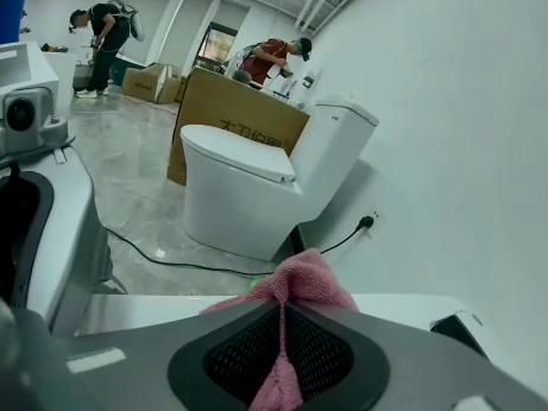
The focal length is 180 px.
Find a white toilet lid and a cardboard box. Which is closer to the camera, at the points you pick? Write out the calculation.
White toilet lid: at (264, 160), depth ≈ 61.1 cm
Cardboard box: at (219, 101), depth ≈ 78.5 cm
Compare the depths: 61.1 < 78.5
Closer to the camera: white toilet lid
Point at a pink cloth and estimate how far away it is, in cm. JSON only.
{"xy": [301, 277], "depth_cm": 10.8}
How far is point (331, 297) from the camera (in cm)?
10.1
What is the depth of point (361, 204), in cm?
62.0
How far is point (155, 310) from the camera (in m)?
0.090
